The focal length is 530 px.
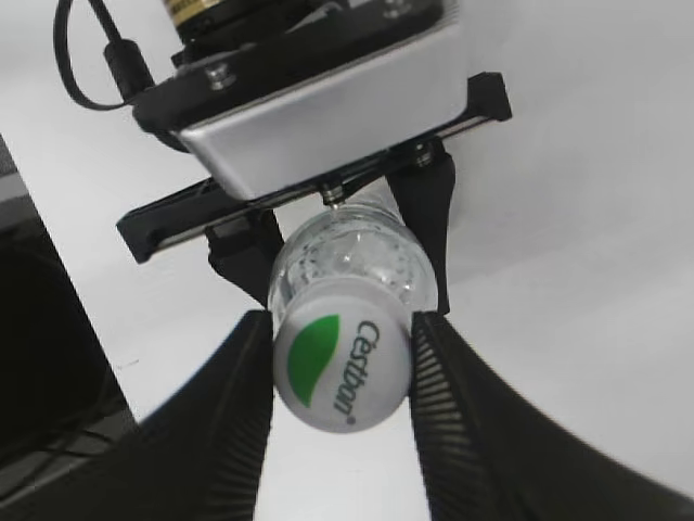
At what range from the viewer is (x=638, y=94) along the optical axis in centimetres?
26.0

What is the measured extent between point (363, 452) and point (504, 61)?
22.0 cm

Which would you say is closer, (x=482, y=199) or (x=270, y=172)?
(x=270, y=172)

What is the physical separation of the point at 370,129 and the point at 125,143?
0.215 metres

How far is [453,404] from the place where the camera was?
0.085 m

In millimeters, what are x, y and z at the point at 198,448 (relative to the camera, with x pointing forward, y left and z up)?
(70, 20, -27)

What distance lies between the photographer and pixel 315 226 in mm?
172

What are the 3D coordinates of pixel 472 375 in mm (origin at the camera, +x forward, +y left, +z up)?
(90, -21, -23)

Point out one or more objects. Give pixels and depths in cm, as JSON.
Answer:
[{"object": "cap", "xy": [342, 372], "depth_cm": 10.6}]

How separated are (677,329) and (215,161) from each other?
25.6 centimetres

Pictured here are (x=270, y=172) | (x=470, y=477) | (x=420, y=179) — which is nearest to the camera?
(x=470, y=477)

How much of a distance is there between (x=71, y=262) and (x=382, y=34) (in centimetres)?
25.9

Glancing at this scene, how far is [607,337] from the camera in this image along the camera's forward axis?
276mm

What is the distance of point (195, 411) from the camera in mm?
79

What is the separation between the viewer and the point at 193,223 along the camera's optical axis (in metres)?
0.202

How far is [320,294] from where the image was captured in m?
0.107

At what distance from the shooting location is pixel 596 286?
0.274m

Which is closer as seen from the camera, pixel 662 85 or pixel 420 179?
pixel 420 179
